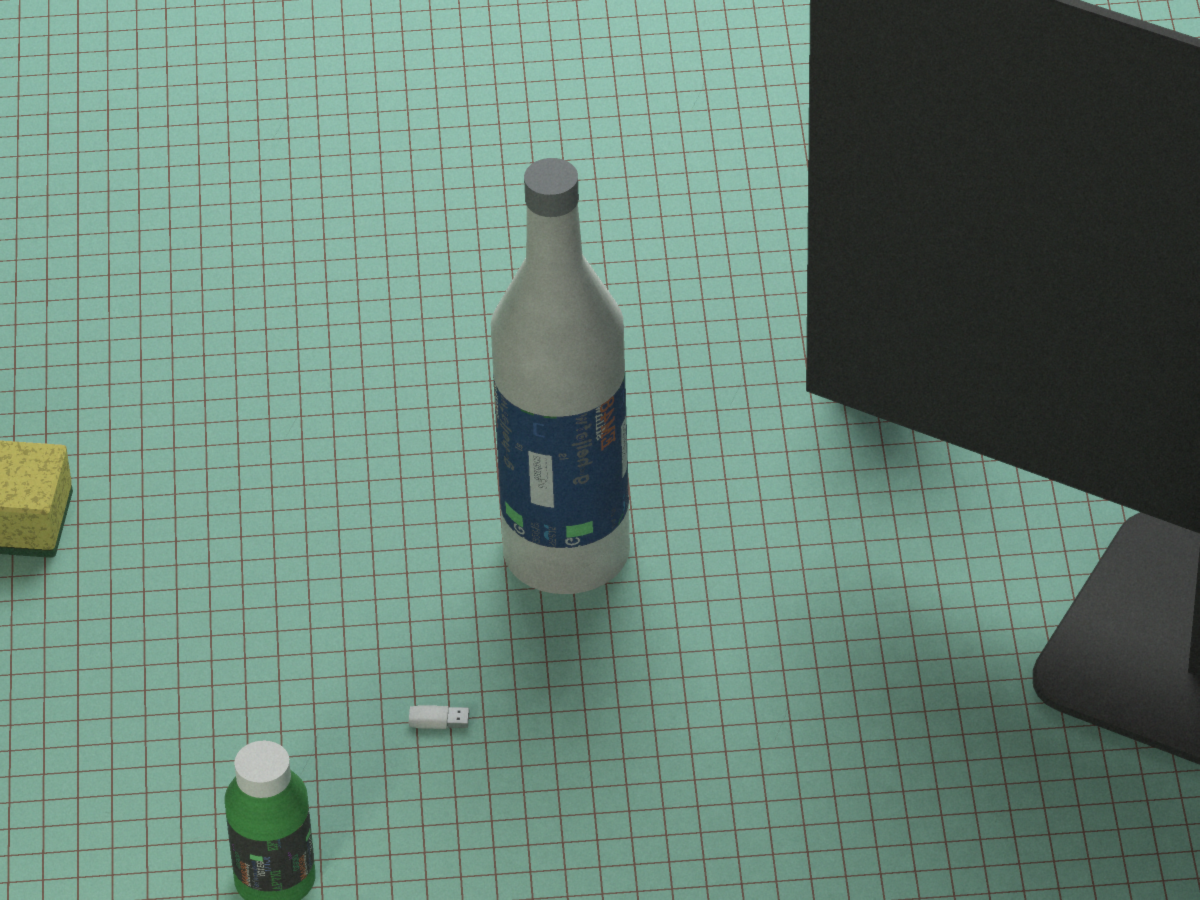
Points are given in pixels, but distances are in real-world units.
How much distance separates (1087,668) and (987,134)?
353 mm

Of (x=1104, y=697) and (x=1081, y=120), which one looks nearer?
(x=1081, y=120)

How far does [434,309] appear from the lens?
3078 mm

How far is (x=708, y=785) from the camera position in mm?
2802

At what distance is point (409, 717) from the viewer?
283.4 centimetres

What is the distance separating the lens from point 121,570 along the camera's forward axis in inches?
115.32

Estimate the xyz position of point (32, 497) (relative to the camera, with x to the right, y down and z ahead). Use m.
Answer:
(-0.337, 0.028, 2.916)

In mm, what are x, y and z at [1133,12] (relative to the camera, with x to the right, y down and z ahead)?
(353, -290, 3258)

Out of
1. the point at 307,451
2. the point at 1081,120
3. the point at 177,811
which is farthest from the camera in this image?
the point at 307,451

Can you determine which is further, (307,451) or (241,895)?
(307,451)

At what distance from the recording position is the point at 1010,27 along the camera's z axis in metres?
2.606

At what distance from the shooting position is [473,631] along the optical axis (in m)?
2.888

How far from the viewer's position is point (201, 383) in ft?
9.964

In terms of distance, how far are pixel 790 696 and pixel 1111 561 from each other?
0.700 ft

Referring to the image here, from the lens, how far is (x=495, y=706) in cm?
284.7

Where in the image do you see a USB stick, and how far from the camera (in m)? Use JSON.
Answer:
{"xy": [438, 717], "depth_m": 2.833}

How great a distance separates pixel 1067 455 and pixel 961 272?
13.4 centimetres

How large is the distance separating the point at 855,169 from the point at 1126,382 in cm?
19.2
